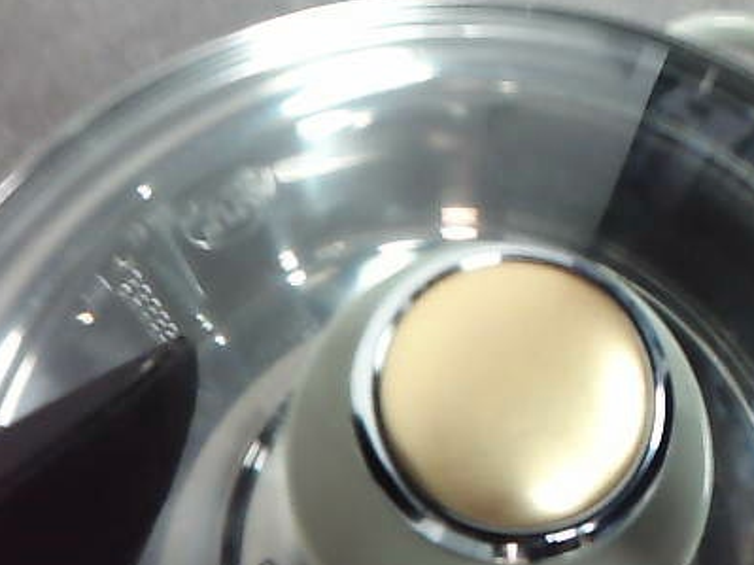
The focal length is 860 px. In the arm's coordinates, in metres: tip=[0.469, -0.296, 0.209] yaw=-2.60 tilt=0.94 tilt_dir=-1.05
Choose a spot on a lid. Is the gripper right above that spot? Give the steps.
Lid: at (437, 358)
Going straight down, the gripper lands at: (485, 360)
Gap right in the image ≈ -0.008 m
Gap up in the image ≈ -0.001 m
Image right, in the arm's axes = (cos(yaw), sin(yaw)) = (cos(-2.60), sin(-2.60)) = (-0.857, -0.516)
Image up, in the arm's axes = (-sin(yaw), cos(yaw)) = (0.516, -0.857)
Move = gap right × image right + gap up × image up = -0.008 × (-0.857, -0.516) + (-0.001) × (0.516, -0.857) = (0.006, 0.005) m
New position = tip + move = (0.469, -0.296) + (0.006, 0.005) = (0.475, -0.291) m
Length of the move = √(0.006² + 0.005²) = 0.008 m
Lined up (within 0.02 m)? 0.008 < 0.02, so yes
